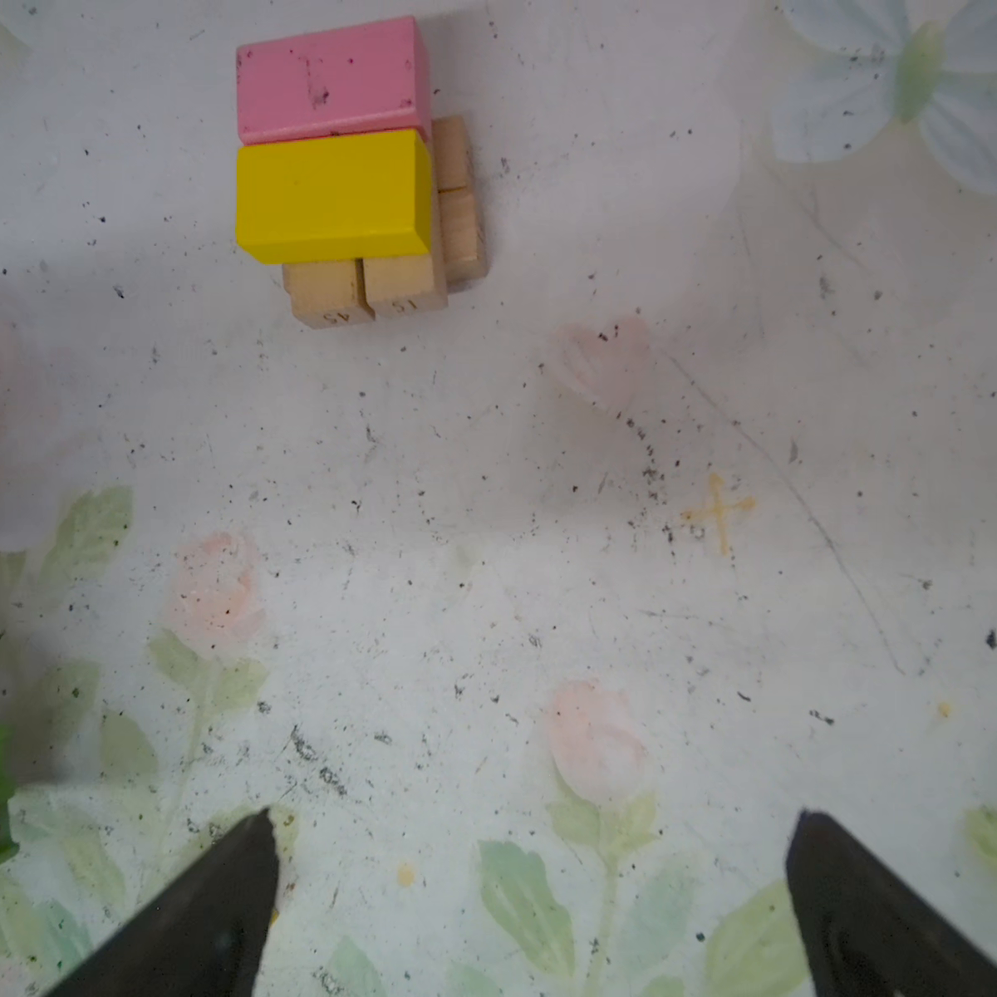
> Should a rope on the yellow block located at (x=329, y=193) be pulled leftwards to centre it in the frame?
no
> To move the pink block located at (x=326, y=78) farther from the middle of the picture, which way would it have to go, right or left?
left
